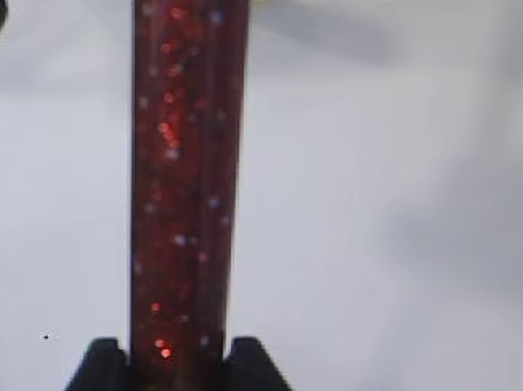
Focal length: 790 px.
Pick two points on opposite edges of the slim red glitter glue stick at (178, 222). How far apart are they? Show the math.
Real size ≈ 1.2 cm
Opposite edges: (132, 222), (231, 224)
Size in the image = √((231 − 132)² + (224 − 222)²) = 99 px
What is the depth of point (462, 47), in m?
0.403
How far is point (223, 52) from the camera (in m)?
0.090
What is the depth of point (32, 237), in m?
0.435
